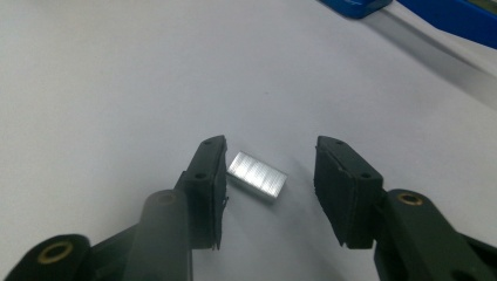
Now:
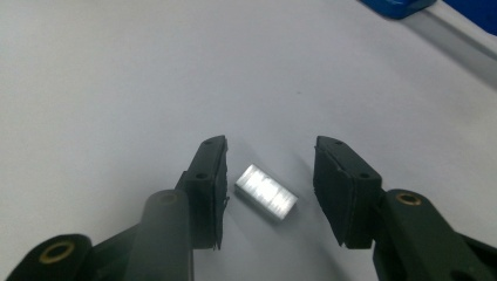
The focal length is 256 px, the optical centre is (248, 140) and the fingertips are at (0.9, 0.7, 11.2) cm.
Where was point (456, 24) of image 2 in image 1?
[411, 21]
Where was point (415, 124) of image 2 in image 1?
[379, 118]
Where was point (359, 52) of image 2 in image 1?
[324, 51]
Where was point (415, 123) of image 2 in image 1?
[379, 116]
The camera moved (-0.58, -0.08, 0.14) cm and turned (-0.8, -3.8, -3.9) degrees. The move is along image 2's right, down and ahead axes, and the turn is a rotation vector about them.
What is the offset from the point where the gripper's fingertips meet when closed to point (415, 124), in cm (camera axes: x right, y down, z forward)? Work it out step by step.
In image 1: (379, 118)
Lens distortion: small, but there's too little parallax to triangulate reliably
Depth ≈ 12.8 cm
Right of the camera ≈ 8.5 cm
Down from the camera ≈ -0.8 cm
From the fingertips = (right, down, depth) - fingertips = (8.5, -0.8, 12.8) - (0.9, 0.7, 11.2) = (7.6, -1.5, 1.6) cm
Between the fingers? no
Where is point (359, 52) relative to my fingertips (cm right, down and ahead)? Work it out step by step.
In image 1: (324, 51)
Lens distortion: small
Without the rotation = (324, 51) rotated by (0.8, 3.8, 3.9) degrees = (350, 51)
Disparity in x = 350 - 359 = -9 px, too small to triangulate
Depth ≈ 15.3 cm
Right of the camera = (x - centre x) * depth / focal length = (359 - 248) * 15.3 / 256 = 6.6 cm
Down from the camera = (y - centre y) * depth / focal length = (52 - 140) * 15.3 / 256 = -5.3 cm
From the fingertips = (right, down, depth) - fingertips = (6.6, -5.3, 15.3) - (0.9, 0.7, 11.2) = (5.7, -6.0, 4.1) cm
Between the fingers? no
